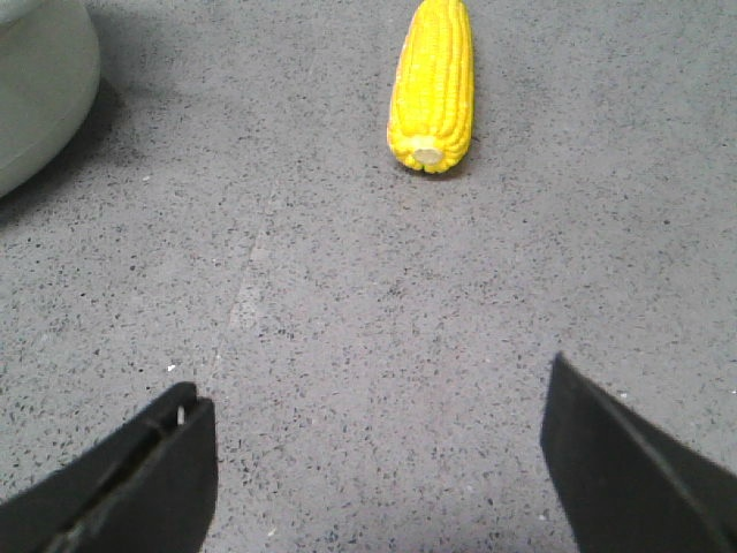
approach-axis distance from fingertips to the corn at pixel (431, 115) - 0.24 m
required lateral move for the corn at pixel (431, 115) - right
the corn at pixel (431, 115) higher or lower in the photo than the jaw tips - higher
